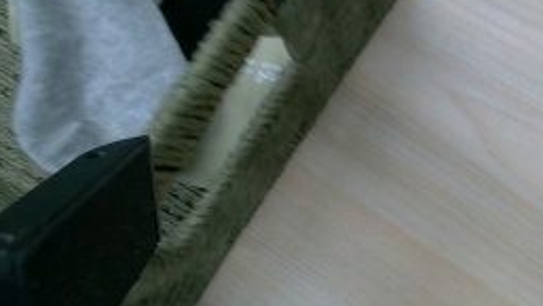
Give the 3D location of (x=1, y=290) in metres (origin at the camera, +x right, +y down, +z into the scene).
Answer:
(-0.032, 0.016, 0.062)

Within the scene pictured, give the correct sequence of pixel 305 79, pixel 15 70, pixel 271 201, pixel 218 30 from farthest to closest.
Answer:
pixel 15 70 > pixel 271 201 > pixel 305 79 > pixel 218 30

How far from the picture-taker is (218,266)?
0.233 m

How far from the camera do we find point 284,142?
203 mm

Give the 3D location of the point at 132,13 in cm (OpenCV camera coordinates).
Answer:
(-6.1, -6.2, 21.1)

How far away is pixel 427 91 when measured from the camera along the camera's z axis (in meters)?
0.217

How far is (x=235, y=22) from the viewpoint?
0.386 feet

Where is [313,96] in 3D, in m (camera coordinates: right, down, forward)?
(0.019, -0.025, 0.203)

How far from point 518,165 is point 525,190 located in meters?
0.012

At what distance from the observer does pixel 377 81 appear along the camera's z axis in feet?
0.737

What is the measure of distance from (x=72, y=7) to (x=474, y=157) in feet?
0.635

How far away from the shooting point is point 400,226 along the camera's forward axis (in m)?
0.214

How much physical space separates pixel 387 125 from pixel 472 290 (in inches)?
3.37

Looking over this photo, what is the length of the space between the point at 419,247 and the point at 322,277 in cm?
4.8

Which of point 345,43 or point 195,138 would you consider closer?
point 195,138

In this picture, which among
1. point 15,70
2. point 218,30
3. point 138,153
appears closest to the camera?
point 138,153

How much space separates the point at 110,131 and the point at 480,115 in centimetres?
17.0

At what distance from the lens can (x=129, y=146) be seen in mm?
87

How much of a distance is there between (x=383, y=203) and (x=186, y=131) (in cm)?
12.2

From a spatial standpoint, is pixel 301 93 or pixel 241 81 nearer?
pixel 301 93

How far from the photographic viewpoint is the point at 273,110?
16.8 centimetres

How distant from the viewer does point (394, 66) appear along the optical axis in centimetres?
22.3

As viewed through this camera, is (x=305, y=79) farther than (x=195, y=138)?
Yes
